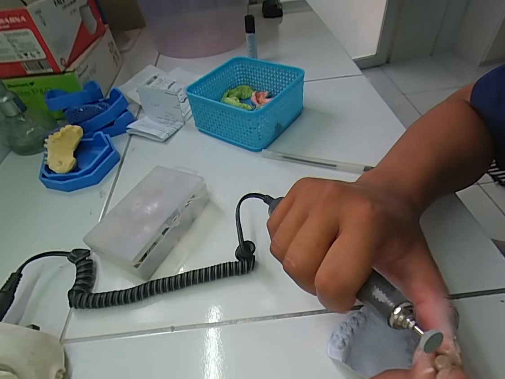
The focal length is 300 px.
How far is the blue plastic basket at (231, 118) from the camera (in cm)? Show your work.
Edge pixels: (186, 94), (303, 94)
Physical span ≈ 17.2 cm
Apparent span = 303 − 186 = 117 px
Distance from the camera = focal length × physical span ÷ apparent span = 300 × 17.2 ÷ 117 = 44.1 cm
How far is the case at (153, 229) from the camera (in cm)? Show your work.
Edge pixels: (185, 171), (111, 263)
Physical span ≈ 12.6 cm
Apparent span = √((185 − 111)² + (263 − 171)²) = 118 px
Distance from the camera = focal length × physical span ÷ apparent span = 300 × 12.6 ÷ 118 = 32.0 cm
